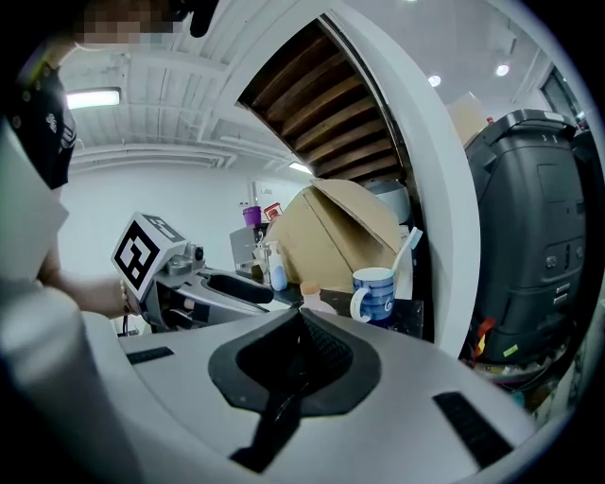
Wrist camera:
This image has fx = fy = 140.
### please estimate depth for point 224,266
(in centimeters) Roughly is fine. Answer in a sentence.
From where the picture was taken, point 224,266 is about 232 centimeters away.

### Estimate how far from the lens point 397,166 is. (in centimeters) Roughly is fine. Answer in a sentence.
Measured from the camera, point 397,166 is 173 centimeters away.

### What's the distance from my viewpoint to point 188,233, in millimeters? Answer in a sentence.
From the viewpoint of this photo, point 188,233 is 1934 millimeters away.

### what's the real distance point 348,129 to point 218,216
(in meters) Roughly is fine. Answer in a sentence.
Point 348,129 and point 218,216 are 2.46 meters apart.

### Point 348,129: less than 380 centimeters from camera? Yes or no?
yes

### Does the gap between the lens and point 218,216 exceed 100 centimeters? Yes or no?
yes

